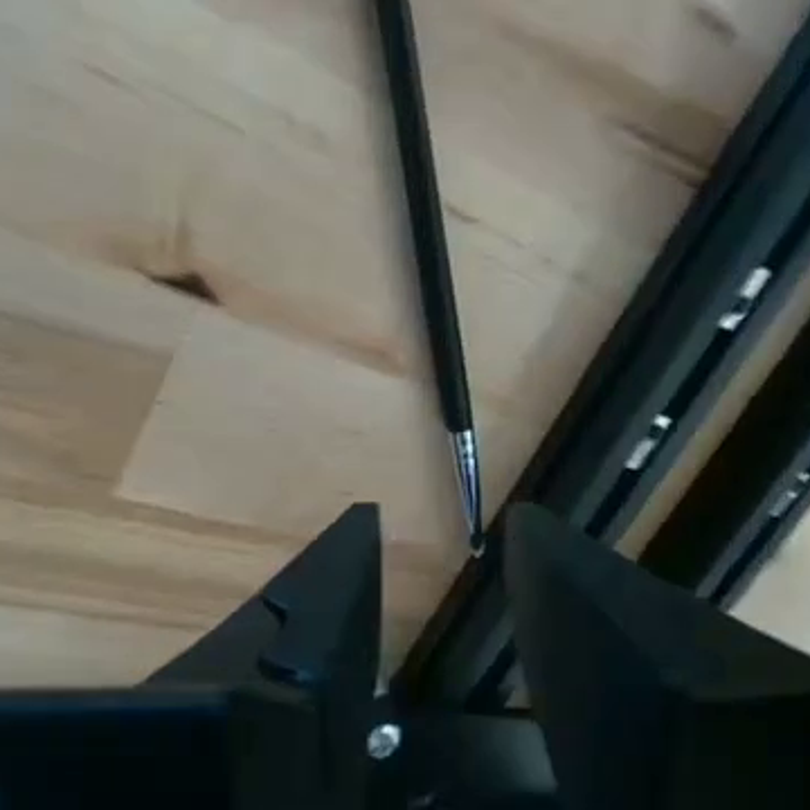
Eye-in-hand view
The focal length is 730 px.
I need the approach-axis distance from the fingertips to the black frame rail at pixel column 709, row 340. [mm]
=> 57 mm
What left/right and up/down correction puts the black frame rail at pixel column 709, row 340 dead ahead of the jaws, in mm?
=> 60 mm to the right, 13 mm up
